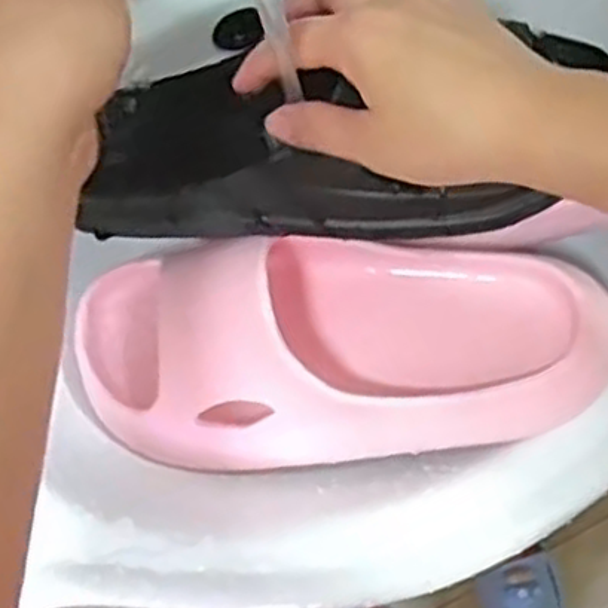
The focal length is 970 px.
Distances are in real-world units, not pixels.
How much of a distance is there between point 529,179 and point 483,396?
147 millimetres

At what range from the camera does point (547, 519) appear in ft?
1.402

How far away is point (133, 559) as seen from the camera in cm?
43.6

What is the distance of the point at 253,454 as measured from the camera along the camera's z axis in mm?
455

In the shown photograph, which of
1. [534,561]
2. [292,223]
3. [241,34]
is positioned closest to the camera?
[292,223]

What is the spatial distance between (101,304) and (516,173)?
244 mm

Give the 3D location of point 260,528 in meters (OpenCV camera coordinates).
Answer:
(-0.019, 0.100, 0.444)

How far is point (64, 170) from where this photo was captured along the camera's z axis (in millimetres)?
303

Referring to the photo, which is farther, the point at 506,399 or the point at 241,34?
the point at 241,34

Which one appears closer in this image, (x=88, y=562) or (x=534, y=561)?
(x=88, y=562)

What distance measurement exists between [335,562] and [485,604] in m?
0.814

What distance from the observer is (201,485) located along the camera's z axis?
1.522 feet

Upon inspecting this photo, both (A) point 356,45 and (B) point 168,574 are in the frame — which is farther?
(B) point 168,574

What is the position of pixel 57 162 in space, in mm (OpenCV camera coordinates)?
(-74, -43, 298)

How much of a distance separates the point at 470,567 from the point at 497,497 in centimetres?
3.4

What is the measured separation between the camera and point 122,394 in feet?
1.579

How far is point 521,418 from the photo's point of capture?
0.431 meters

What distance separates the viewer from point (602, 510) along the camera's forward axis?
1.161 metres

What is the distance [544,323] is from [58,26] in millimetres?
240

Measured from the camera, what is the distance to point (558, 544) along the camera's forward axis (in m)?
1.167

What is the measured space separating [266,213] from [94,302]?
0.399 ft

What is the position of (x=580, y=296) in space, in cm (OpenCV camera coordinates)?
(12.4, -0.3, 43.1)

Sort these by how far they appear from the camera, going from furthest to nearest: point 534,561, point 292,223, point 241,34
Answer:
point 534,561 → point 241,34 → point 292,223
